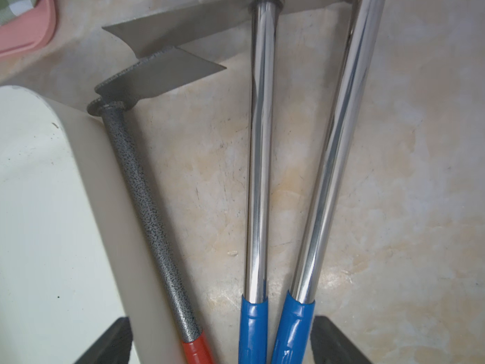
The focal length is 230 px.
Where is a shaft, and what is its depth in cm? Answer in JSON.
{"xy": [111, 111], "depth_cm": 21.3}
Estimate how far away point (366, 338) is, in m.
0.217
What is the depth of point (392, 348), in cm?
21.3
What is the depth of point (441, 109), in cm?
18.5
